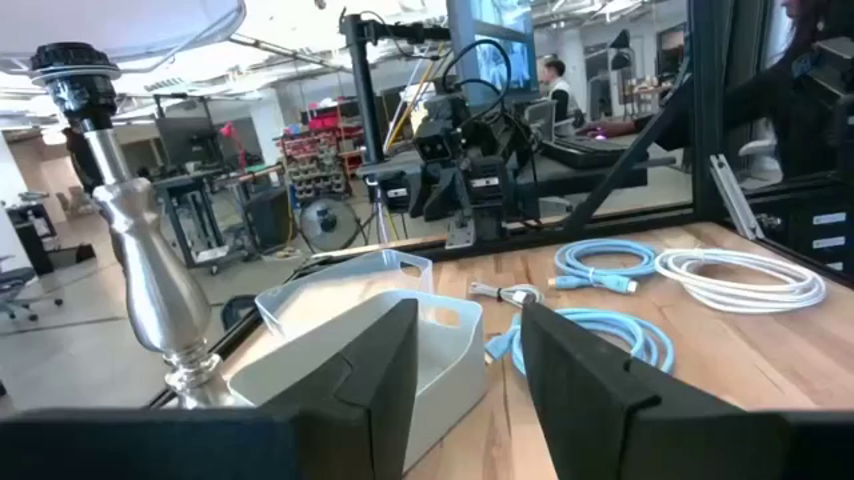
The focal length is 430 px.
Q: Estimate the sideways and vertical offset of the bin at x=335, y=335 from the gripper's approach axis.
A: 10.5 centimetres left / 17.5 centimetres down
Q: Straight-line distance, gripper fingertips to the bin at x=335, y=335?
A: 34.1 centimetres
